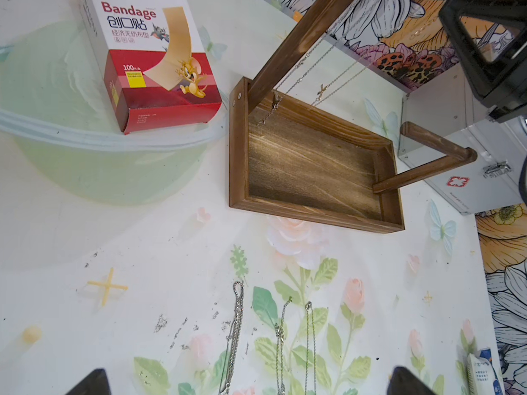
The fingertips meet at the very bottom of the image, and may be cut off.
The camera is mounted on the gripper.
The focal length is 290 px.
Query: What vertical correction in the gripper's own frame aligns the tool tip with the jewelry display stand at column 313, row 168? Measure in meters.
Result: 0.036 down
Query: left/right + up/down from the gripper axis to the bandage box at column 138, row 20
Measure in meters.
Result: 0.113 to the left / 0.130 up
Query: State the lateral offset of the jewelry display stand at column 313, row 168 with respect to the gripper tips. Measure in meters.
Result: 0.093 to the right
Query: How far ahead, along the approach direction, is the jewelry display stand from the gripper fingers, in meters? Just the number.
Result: 0.360
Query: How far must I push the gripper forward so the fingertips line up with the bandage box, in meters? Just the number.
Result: 0.278
